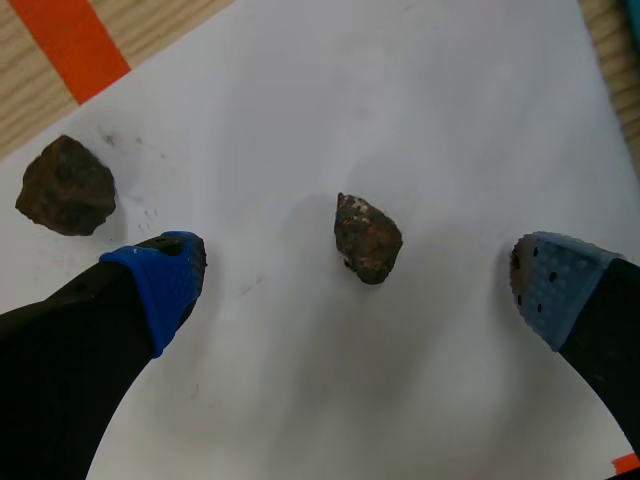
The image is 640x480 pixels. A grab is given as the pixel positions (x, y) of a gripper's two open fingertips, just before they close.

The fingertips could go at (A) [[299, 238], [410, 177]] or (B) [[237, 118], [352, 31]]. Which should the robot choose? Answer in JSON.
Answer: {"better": "A", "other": "misses"}

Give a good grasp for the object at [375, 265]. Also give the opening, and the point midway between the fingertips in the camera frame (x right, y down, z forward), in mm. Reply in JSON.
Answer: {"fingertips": [[312, 263], [424, 198]], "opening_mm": 39, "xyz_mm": [13, -5, 121]}

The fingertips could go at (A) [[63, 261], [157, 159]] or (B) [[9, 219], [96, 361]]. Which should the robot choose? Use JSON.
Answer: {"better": "A", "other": "misses"}

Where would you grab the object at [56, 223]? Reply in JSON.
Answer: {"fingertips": [[51, 96], [109, 259]]}

